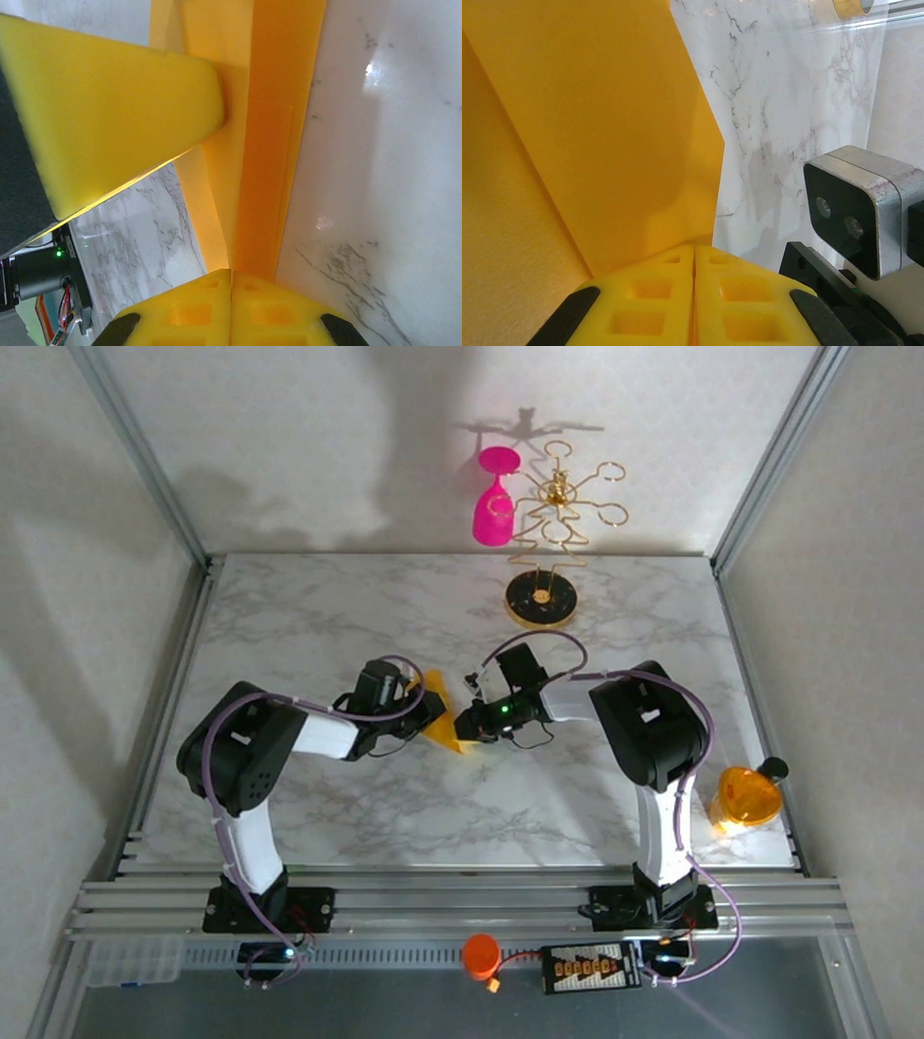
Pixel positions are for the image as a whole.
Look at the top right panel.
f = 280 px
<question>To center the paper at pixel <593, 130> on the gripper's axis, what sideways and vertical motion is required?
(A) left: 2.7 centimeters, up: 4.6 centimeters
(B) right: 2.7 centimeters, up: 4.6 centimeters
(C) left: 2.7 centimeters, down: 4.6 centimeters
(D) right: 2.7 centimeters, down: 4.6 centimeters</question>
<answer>(A)</answer>
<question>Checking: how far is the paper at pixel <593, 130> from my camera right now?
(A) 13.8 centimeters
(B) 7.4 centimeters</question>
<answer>(B)</answer>
